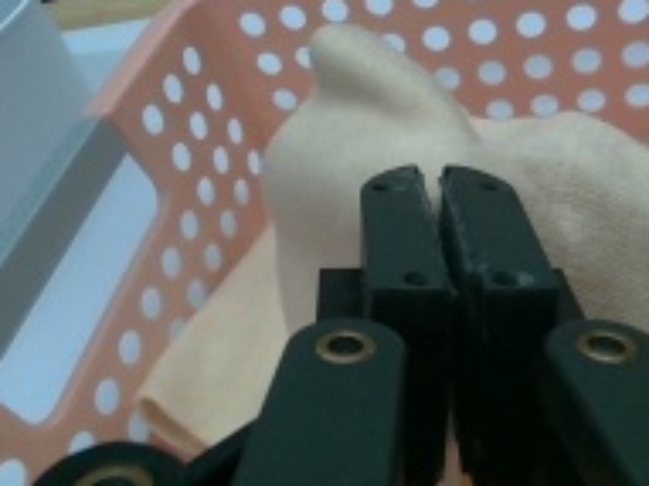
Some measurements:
[INFO] the spot at pixel (18, 406) distance from lens: 10.3 inches
[INFO] depth at the cloth at (453, 147): 4.1 inches
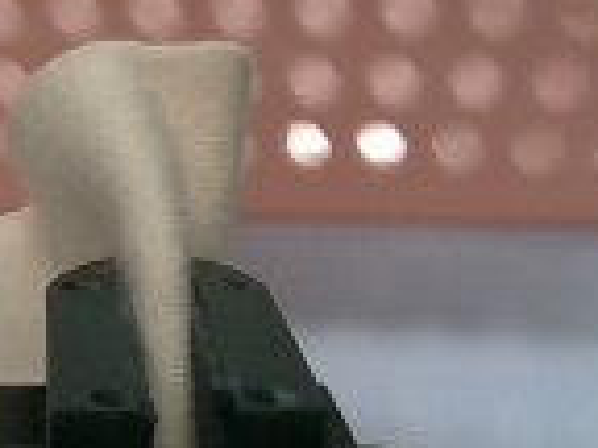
[INFO] the small peach sock at (134, 184) distance from lens: 4.0 inches
[INFO] depth at the spot at pixel (591, 168): 7.9 inches
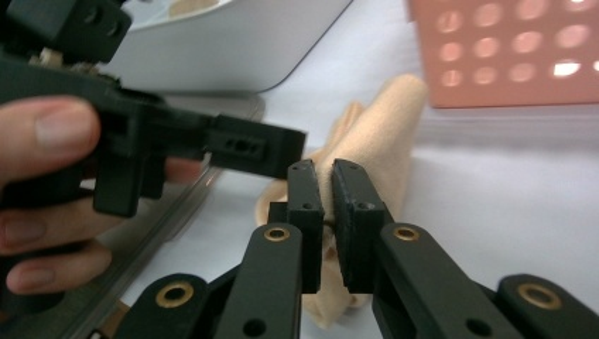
[INFO] the cloth at (382, 127) distance from lens: 3.9 inches
[INFO] depth at the spot at pixel (150, 85): 13.8 inches
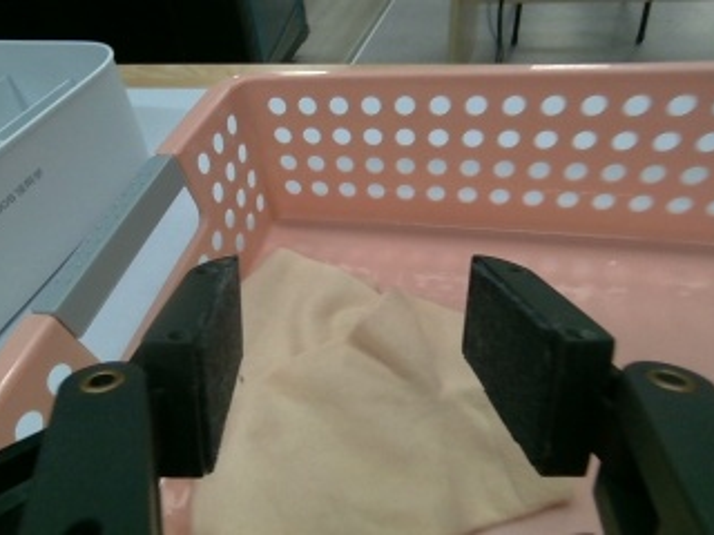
[INFO] the pink perforated basket at (534, 143) distance from lens: 8.5 inches
[INFO] depth at the spot at pixel (384, 270): 9.4 inches
